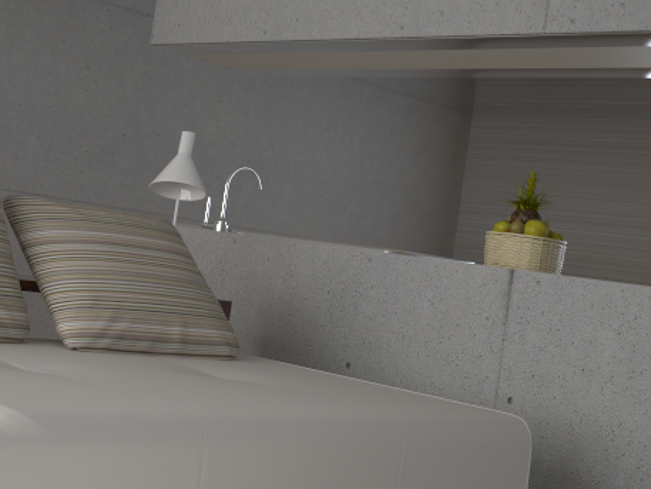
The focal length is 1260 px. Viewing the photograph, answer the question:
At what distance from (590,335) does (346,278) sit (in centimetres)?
125

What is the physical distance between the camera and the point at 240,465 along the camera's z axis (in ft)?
10.5

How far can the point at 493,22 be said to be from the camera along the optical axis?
17.1ft

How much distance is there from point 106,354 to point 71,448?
4.87 ft

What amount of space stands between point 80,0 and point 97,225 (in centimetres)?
324

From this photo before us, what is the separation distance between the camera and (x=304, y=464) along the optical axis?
132 inches

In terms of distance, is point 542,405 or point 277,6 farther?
point 277,6

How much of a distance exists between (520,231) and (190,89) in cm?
341

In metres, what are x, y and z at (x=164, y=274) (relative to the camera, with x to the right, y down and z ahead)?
(-0.59, 0.11, 4.62)

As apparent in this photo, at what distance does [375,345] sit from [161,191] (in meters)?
1.13

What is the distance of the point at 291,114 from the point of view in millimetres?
8825

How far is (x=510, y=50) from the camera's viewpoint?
5.48 m

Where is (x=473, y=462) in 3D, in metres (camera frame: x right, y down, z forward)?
(0.46, 0.67, 3.92)

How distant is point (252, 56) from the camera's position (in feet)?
21.8

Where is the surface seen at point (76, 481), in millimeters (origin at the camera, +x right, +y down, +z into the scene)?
(-556, 526, 2820)

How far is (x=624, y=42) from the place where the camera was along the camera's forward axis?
497 centimetres

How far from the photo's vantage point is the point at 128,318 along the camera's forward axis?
14.4 ft

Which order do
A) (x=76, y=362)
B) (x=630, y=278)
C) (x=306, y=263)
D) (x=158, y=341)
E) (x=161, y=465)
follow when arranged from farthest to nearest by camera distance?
(x=630, y=278)
(x=306, y=263)
(x=158, y=341)
(x=76, y=362)
(x=161, y=465)

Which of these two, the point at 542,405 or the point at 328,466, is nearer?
the point at 328,466

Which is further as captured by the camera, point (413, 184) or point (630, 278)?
point (413, 184)

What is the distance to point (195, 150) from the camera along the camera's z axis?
821 cm

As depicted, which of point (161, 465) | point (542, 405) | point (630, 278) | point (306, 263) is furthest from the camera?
point (630, 278)

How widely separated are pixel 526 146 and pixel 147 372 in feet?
21.5
